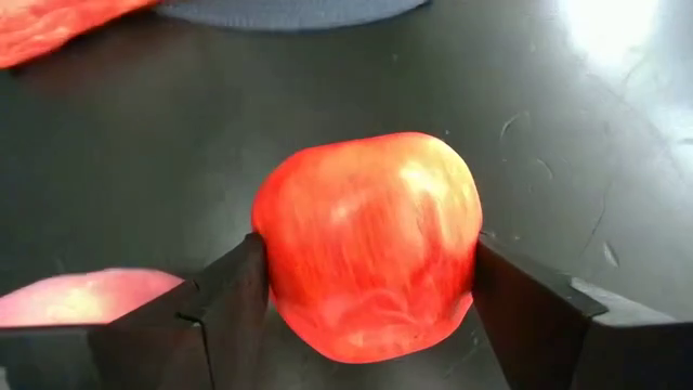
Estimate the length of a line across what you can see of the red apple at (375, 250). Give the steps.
Physical size ≈ 6.1 cm
Endpoints: (348, 142), (401, 354)
Size in the image = √((401 - 348)² + (354 - 142)²) = 219 px
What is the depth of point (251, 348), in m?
0.08
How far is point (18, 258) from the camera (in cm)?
15.6
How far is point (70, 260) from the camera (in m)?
0.15
